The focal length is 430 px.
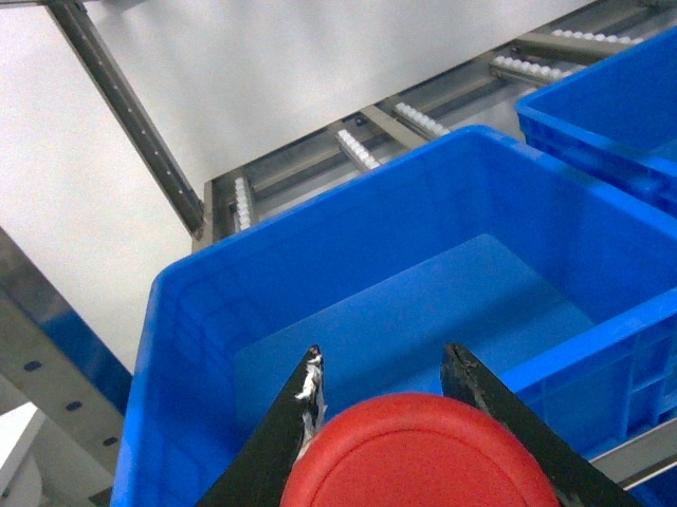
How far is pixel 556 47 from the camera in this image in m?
0.983

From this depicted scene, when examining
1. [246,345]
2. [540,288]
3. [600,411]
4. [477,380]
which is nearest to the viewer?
[477,380]

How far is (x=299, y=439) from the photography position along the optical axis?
0.223 feet

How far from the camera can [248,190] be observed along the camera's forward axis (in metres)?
1.029

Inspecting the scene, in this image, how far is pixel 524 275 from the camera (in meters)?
0.511

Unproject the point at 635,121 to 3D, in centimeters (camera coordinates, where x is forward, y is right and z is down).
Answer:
(56.2, 38.2, -18.9)

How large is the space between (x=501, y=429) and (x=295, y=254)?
461 millimetres

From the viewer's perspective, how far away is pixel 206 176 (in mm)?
1083

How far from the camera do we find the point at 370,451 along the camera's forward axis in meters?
0.063

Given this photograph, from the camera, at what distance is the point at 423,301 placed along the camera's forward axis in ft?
1.749

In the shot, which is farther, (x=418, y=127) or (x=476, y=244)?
(x=418, y=127)

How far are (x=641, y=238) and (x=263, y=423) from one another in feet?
1.106

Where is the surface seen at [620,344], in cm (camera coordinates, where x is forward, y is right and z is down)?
(25.7, 16.6, 5.0)

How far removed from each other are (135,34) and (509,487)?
3.708 feet

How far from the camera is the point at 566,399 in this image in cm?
27.9

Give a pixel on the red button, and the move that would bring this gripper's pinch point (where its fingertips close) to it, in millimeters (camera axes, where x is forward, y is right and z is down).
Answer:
(418, 453), offset (-39, 2, 5)

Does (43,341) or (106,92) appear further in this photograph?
(106,92)

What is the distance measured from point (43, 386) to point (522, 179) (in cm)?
47.9
